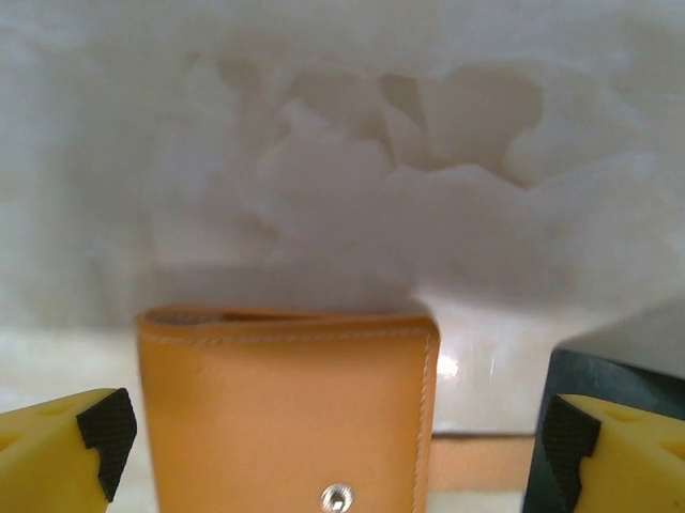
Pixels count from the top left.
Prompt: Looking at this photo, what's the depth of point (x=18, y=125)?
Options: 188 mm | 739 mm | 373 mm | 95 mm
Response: 95 mm

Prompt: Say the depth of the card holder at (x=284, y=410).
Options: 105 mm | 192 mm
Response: 105 mm

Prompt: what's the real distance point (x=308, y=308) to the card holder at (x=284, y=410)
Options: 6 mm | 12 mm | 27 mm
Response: 27 mm

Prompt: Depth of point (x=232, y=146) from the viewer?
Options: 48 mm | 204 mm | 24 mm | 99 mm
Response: 99 mm

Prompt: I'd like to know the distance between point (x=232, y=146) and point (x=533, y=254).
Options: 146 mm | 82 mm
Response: 82 mm

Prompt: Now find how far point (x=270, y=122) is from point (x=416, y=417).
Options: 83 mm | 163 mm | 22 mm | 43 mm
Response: 83 mm

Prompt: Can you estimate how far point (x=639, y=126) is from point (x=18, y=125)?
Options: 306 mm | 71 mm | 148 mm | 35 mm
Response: 148 mm

